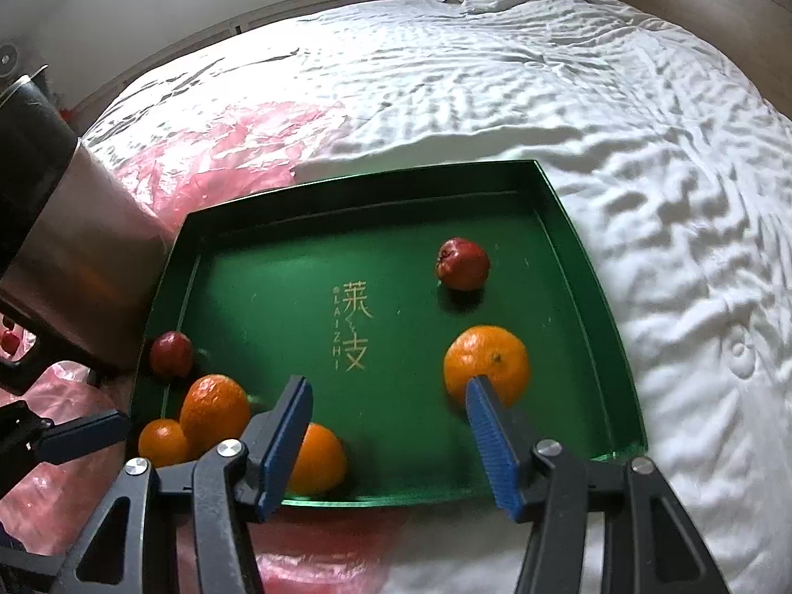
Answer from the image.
the red apple at (463, 264) ↔ the green tray at (260, 276) distance (cm) = 14.7
gripper opening for the red apple at (463, 264) (cm) = 3.2
